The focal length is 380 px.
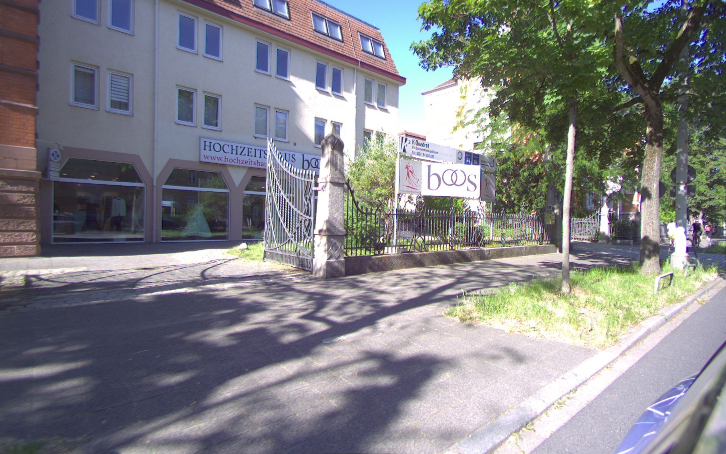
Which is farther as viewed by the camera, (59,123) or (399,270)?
(59,123)

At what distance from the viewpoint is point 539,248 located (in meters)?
14.0

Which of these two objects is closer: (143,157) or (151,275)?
(151,275)

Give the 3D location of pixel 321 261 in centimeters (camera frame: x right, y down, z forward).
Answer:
(-75, 77, 774)

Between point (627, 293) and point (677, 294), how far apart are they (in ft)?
3.73

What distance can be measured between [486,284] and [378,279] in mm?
2134

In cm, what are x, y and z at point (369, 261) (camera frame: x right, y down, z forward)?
(27, 85, 850)

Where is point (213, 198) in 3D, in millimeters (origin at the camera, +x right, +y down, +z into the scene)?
(-9247, -1487, 23896)

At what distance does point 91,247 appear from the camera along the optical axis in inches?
495

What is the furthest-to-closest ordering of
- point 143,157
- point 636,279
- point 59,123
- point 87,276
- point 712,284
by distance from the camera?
1. point 143,157
2. point 59,123
3. point 712,284
4. point 636,279
5. point 87,276

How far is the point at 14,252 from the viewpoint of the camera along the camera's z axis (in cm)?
889

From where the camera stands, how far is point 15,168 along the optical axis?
8.94 meters

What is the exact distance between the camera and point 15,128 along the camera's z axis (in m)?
8.95

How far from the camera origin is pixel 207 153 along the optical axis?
54.5ft

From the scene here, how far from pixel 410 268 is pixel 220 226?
1869cm

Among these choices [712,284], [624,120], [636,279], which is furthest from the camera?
[624,120]

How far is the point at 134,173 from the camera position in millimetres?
14964

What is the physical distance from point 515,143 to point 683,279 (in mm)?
18917

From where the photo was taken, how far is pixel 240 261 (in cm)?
967

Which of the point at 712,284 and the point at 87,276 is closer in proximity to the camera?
the point at 87,276

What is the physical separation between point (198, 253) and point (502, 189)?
21.7 meters

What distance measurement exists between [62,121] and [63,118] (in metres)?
0.10

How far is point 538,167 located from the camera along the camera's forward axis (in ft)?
75.3
